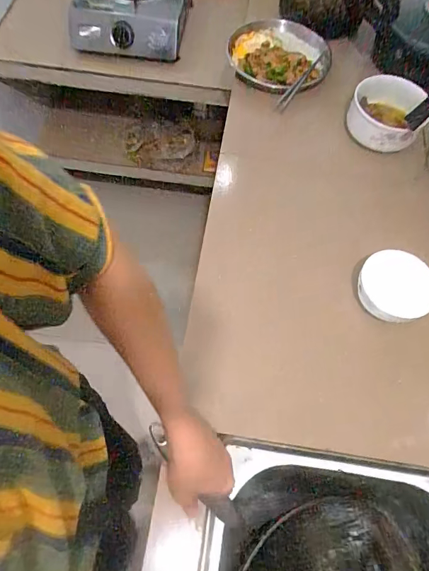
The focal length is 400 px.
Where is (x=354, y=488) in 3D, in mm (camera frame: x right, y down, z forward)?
(200, 292, 575)

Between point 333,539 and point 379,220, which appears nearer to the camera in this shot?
point 333,539

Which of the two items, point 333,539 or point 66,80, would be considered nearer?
point 333,539

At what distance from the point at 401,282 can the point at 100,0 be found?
107.0cm

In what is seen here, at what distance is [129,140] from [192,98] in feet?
1.399

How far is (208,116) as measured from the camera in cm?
121.1

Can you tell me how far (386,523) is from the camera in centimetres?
56.1

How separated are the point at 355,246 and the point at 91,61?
89.5cm

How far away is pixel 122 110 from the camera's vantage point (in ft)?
4.337

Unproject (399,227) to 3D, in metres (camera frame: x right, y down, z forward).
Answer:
(0.368, -0.116, 0.797)

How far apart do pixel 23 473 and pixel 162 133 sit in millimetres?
1296

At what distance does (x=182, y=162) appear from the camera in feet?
4.396

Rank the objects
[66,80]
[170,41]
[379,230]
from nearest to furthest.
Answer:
1. [379,230]
2. [170,41]
3. [66,80]

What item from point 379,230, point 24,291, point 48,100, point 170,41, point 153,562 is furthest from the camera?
point 48,100

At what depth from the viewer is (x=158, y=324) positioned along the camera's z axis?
0.394 meters

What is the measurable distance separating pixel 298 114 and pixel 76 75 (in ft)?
2.250

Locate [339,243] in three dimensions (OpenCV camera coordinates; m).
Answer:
(0.275, -0.093, 0.882)

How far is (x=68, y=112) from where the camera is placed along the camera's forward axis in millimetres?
1337

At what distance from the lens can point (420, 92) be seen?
28.88 inches

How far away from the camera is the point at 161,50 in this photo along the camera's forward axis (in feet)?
3.678

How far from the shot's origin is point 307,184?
892 mm

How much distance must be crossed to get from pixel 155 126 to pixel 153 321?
1.133 meters

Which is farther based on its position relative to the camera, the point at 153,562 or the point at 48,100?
the point at 48,100
